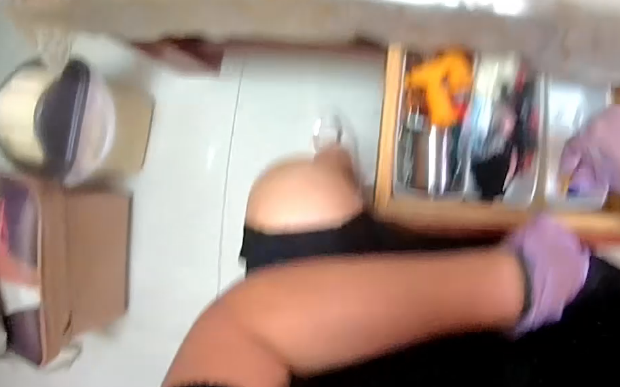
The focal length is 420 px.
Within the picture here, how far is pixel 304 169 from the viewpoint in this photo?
37.3 cm

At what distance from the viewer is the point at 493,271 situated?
27.6cm

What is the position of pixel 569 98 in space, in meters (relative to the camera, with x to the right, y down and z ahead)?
(0.386, -0.146, 0.533)

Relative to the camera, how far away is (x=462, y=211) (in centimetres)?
49.1

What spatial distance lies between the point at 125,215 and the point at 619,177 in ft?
3.069

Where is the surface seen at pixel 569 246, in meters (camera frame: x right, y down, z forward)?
(0.219, 0.048, 0.307)

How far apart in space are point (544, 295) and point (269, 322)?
0.202m

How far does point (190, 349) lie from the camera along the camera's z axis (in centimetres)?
27.7

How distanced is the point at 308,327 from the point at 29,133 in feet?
1.987

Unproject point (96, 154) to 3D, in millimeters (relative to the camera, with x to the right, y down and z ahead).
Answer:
(-421, -71, 737)

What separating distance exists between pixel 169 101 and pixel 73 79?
30.1 cm

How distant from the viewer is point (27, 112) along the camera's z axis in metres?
0.583

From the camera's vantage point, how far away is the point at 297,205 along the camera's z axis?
0.348 meters

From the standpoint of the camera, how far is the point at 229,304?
11.88 inches

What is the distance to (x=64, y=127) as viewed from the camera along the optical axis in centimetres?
63.6

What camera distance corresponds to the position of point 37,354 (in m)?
0.609
